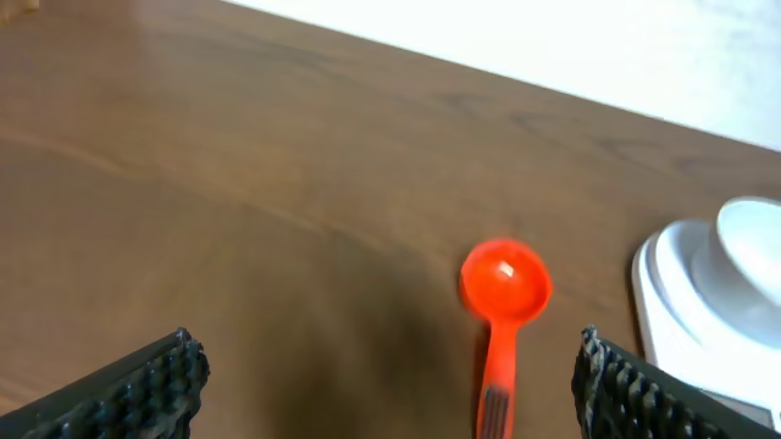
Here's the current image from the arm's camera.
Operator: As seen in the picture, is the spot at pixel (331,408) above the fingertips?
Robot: No.
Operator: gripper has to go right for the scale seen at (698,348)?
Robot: Yes.
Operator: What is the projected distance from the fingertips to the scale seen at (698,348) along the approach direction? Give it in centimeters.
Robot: The approach depth from the fingertips to the scale seen at (698,348) is about 14.2 cm.
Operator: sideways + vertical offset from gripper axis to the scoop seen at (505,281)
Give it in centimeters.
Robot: In the tool frame, pointing the fingers straight at the scoop seen at (505,281) calls for a shift of 8.6 cm right and 10.3 cm down.
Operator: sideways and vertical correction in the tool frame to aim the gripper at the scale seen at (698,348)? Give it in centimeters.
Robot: The in-plane displacement from the gripper axis to the scale seen at (698,348) amounts to 21.9 cm right and 13.4 cm down.
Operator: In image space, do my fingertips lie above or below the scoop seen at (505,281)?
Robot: In the photo, the fingertips are below the scoop seen at (505,281).
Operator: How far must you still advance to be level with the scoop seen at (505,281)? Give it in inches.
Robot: The axial distance from the jaws to the scoop seen at (505,281) is 7.1 in.
